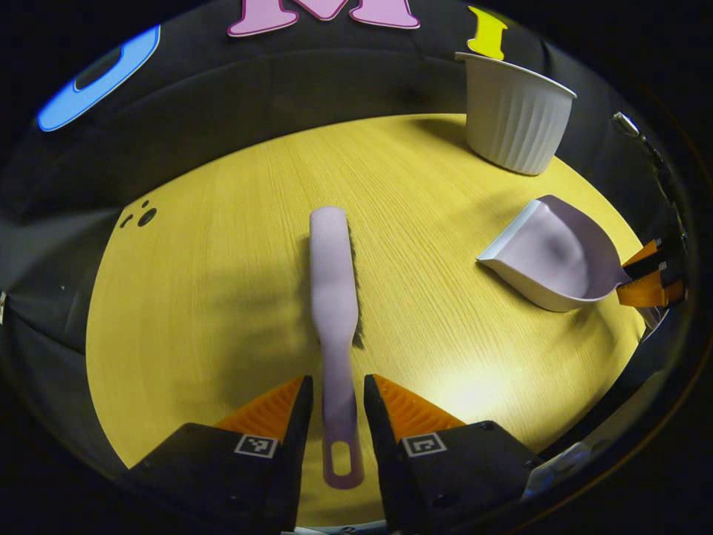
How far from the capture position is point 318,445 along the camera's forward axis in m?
0.132

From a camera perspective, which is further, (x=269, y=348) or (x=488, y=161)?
(x=488, y=161)

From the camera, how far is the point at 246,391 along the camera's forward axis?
0.162m

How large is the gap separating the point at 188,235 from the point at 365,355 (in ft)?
0.921

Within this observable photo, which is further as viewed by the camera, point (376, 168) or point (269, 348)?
point (376, 168)

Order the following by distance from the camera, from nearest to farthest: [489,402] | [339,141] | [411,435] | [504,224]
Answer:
1. [411,435]
2. [489,402]
3. [504,224]
4. [339,141]

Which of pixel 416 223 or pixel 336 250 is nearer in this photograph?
pixel 336 250

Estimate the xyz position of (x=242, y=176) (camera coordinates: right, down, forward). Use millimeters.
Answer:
(-178, -168, 324)

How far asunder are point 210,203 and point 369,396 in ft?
1.130

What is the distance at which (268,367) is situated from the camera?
17.5cm

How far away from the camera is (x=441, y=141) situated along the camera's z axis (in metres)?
0.340

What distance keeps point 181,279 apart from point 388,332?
0.240 m

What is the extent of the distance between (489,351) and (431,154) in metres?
0.313

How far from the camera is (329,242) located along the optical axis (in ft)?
0.590

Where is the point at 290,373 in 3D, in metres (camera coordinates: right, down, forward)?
(-0.053, 0.099, 0.172)

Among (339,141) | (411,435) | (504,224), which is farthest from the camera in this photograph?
(339,141)

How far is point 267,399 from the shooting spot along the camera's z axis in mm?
99

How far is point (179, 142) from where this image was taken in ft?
0.873

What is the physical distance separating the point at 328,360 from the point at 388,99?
0.497m

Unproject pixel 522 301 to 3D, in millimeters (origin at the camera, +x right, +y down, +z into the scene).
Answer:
(167, 36, 193)

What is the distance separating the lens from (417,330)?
7.40 inches

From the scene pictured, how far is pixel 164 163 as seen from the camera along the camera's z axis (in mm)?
285

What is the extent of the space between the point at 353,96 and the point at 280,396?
489mm
